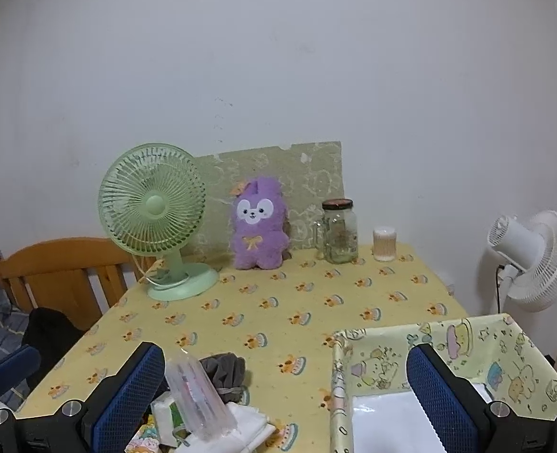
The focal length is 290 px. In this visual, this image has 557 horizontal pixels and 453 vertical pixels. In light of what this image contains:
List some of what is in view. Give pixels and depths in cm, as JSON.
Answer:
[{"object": "white fan", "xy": [535, 258], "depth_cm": 53.8}]

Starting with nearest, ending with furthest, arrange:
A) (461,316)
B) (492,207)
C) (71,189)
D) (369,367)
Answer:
(369,367) < (461,316) < (492,207) < (71,189)

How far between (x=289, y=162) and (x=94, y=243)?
64.7cm

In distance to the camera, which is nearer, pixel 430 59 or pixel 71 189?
pixel 430 59

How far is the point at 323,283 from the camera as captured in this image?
0.583 metres

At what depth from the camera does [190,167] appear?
1.734 feet

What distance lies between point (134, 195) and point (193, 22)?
536 mm

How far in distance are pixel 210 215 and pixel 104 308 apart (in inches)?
21.34

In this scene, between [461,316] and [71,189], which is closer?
[461,316]

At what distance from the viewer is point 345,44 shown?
0.645 meters

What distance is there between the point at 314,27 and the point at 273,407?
81.7 centimetres

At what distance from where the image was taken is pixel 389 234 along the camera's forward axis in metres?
0.634

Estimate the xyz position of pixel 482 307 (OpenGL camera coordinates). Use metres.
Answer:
(0.697, -0.253, -0.793)

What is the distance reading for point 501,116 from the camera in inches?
25.25

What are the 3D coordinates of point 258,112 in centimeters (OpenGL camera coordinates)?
(-5.1, 29.2, -70.9)

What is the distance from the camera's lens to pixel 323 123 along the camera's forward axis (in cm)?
70.6

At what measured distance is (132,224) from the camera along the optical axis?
493 millimetres

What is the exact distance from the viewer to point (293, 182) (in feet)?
2.462
